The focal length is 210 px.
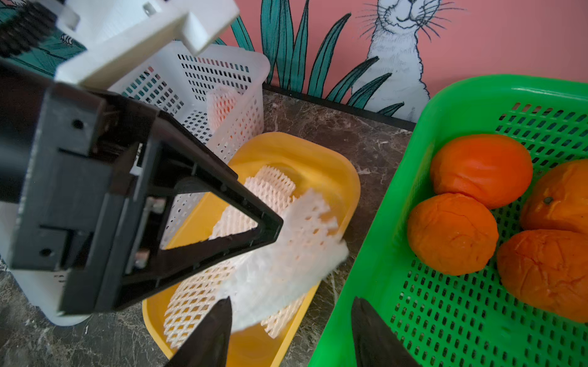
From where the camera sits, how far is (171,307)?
0.203 metres

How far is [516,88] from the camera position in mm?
196

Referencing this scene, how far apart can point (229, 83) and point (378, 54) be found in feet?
0.758

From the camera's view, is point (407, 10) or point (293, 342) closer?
point (293, 342)

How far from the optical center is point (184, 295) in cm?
20.5

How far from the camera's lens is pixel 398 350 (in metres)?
0.063

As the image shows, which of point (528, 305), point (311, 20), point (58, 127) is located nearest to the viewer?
point (58, 127)

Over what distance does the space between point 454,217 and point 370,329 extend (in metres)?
0.153

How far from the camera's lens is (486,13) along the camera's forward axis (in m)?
0.215

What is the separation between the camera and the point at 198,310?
0.195 m

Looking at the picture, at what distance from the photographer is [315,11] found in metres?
0.295

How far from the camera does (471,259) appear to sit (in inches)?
6.86

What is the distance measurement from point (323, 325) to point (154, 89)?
44.2cm

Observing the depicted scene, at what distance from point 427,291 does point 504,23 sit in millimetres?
259

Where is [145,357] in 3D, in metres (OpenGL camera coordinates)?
(-0.181, -0.197, -0.243)

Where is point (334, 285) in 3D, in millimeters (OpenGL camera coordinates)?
(46, -109, -238)

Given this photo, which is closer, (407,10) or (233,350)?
(233,350)

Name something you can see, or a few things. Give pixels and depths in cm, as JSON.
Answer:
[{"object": "netted orange", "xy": [221, 106], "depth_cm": 29.3}]
